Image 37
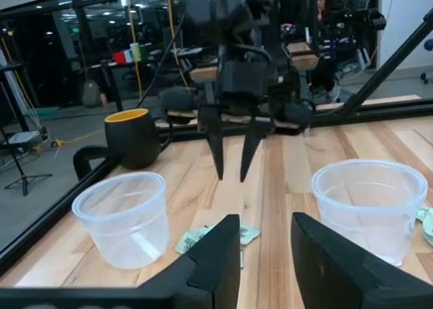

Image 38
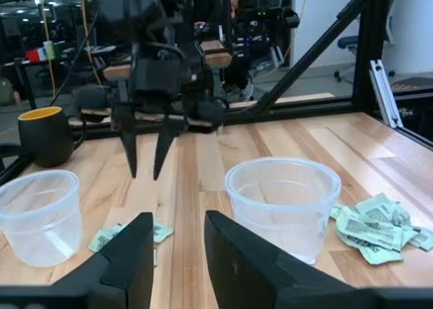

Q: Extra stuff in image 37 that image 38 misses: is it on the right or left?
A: left
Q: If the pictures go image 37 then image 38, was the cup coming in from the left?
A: no
